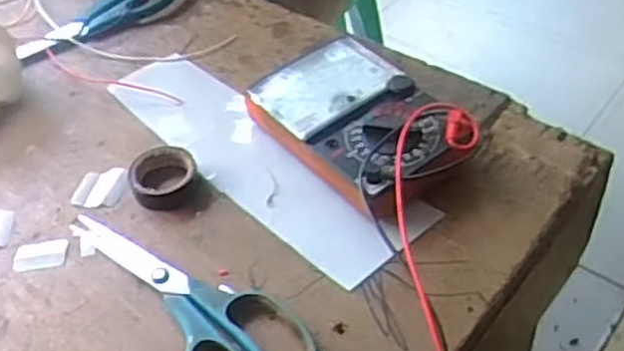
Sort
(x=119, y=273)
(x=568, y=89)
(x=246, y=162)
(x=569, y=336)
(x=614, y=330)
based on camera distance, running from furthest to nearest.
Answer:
(x=568, y=89) → (x=569, y=336) → (x=614, y=330) → (x=246, y=162) → (x=119, y=273)

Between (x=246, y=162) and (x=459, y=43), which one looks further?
(x=459, y=43)

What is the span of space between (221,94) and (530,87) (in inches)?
47.63

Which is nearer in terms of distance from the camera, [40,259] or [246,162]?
[40,259]

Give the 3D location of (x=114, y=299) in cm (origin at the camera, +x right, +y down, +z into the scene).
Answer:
(-12.5, 7.9, 44.9)

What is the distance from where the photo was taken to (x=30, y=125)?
57.7cm

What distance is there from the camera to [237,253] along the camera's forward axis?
46.8 centimetres

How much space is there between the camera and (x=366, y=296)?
0.437 m

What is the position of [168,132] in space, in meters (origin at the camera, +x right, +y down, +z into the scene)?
(-0.112, -0.034, 0.557)

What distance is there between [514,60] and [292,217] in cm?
130.7

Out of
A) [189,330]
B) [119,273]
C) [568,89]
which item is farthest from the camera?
[568,89]

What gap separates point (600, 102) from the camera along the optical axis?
1570 millimetres

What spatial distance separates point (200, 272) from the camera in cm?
46.0

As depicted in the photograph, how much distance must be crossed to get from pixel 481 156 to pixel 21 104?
1.237 ft

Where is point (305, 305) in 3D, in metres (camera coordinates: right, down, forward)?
(-0.004, 0.079, 0.434)

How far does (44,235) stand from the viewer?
493mm

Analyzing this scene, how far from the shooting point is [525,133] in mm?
538

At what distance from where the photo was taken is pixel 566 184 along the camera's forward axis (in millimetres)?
492

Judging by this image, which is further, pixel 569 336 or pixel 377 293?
pixel 569 336

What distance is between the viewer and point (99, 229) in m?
0.493

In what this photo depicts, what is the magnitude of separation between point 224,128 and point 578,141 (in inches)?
10.55

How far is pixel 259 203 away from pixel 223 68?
169 millimetres

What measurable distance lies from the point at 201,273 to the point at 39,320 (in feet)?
0.341
